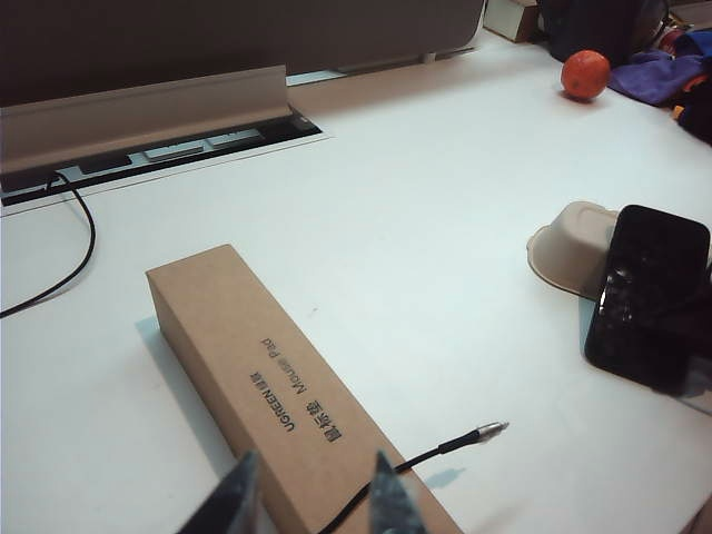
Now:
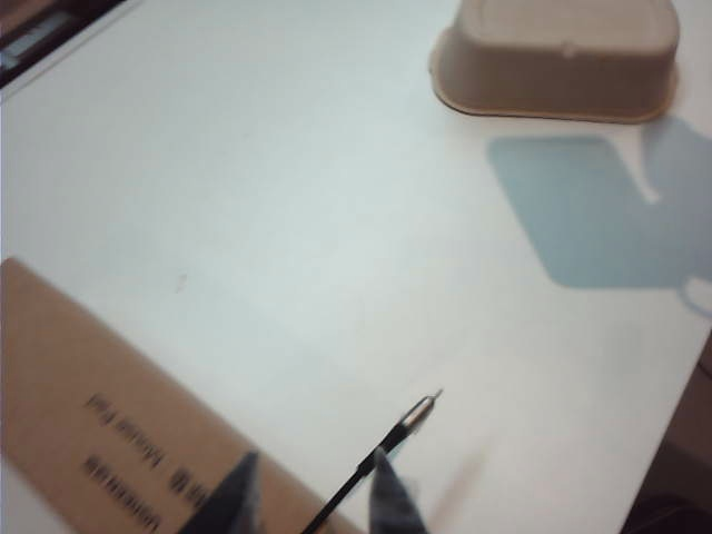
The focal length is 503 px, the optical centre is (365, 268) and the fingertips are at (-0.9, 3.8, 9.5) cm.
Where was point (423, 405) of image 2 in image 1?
[494, 426]
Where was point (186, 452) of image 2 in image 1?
[320, 393]
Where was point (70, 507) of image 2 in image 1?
[234, 397]
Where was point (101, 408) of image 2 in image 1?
[271, 348]
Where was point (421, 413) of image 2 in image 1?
[491, 430]
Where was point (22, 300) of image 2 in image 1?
[232, 270]
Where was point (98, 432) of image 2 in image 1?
[265, 359]
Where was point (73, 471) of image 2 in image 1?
[243, 376]
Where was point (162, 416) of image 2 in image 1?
[310, 366]
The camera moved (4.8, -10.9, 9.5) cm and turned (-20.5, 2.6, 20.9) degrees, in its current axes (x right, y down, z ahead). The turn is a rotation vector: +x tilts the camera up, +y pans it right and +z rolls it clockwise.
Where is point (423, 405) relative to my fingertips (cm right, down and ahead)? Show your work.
In image 1: (494, 426)
Lens distortion: small
With the camera's turn undone = (494, 426) rotated by (20.5, -2.6, -20.9) degrees = (481, 195)
Shift in y = 195 - 405 = -210 px
Pixels from centre = 195 - 268 = -73 px
Depth = (focal length * move down - pixels from centre * move ahead) / shift = (503 * (-10.9) - (-73) * 9.5) / (-210) = (-5482.7 - (-693.5)) / (-210) = -4789.2 / (-210) = 22.8 cm
Right of the camera = (x - centre x) * depth / focal length = (423 - 365) * 22.8 / 503 = 2.6 cm
Down from the camera = (y - centre y) * depth / focal length = (405 - 268) * 22.8 / 503 = 6.2 cm
From the fingertips = (right, down, depth) - fingertips = (2.6, 6.2, 22.8) - (-0.9, 3.8, 9.5) = (3.5, 2.4, 13.3) cm
Between the fingers? no
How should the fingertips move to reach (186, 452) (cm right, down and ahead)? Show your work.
In image 1: (320, 393)
Lens distortion: small
With the camera's turn undone = (320, 393) rotated by (20.5, -2.6, -20.9) degrees = (313, 226)
Shift in y = 226 - 452 = -226 px
Pixels from centre = 226 - 268 = -42 px
Depth = (focal length * move down - pixels from centre * move ahead) / shift = (503 * (-10.9) - (-42) * 9.5) / (-226) = (-5482.7 - (-399)) / (-226) = -5083.7 / (-226) = 22.5 cm
Right of the camera = (x - centre x) * depth / focal length = (186 - 365) * 22.5 / 503 = -8.0 cm
Down from the camera = (y - centre y) * depth / focal length = (452 - 268) * 22.5 / 503 = 8.2 cm
From the fingertips = (right, down, depth) - fingertips = (-8.0, 8.2, 22.5) - (-0.9, 3.8, 9.5) = (-7.1, 4.4, 13.0) cm
Between the fingers? no
